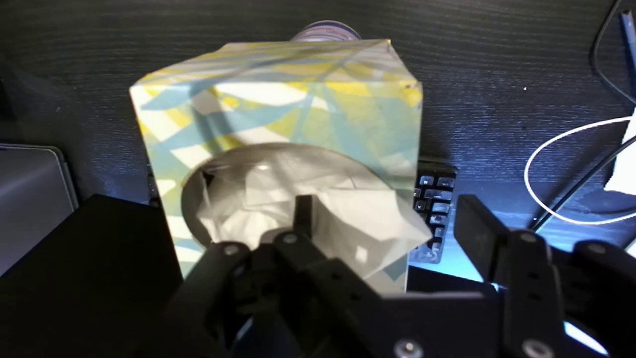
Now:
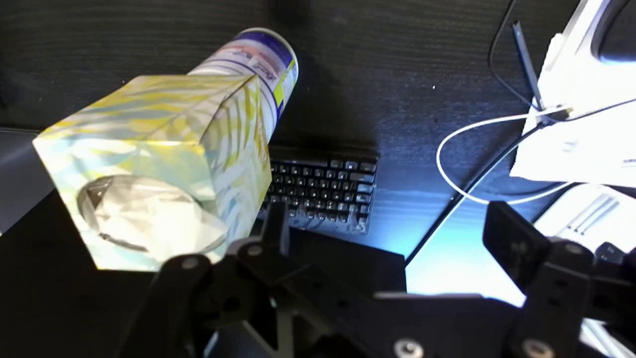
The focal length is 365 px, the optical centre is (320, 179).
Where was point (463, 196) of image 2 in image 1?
[550, 215]
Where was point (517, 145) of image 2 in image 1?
[617, 155]
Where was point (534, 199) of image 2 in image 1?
[630, 218]
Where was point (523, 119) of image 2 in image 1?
[626, 123]
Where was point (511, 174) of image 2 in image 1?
[605, 188]
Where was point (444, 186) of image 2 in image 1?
[527, 204]
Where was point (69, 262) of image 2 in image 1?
[98, 304]
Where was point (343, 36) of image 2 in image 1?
[425, 29]
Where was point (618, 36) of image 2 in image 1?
out of view
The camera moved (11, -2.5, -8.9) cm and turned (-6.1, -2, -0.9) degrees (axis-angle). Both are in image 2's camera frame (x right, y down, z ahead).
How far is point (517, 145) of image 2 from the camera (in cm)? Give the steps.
In image 1: (617, 155)
Lens distortion: small
Without the rotation = (617, 155) rotated by (6.1, 2, 0.9) degrees = (643, 119)
Parallax in x = 643 - 517 = 126 px
Pixels from centre = 643 - 320 = 323 px
Depth = (focal length · move right - pixels from centre · move ahead) / parallax = (365 · 11 - 323 · (-8.9)) / 126 = (4015 - (-2874.7)) / 126 = 6889.7 / 126 = 54.7 cm
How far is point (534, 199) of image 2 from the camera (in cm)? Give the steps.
In image 1: (630, 218)
Lens distortion: small
Without the rotation = (630, 218) rotated by (6.1, 2, 0.9) degrees = (650, 185)
Parallax in x = 650 - 534 = 116 px
Pixels from centre = 650 - 320 = 330 px
Depth = (focal length · move right - pixels from centre · move ahead) / parallax = (365 · 11 - 330 · (-8.9)) / 116 = (4015 - (-2937)) / 116 = 6952 / 116 = 59.9 cm
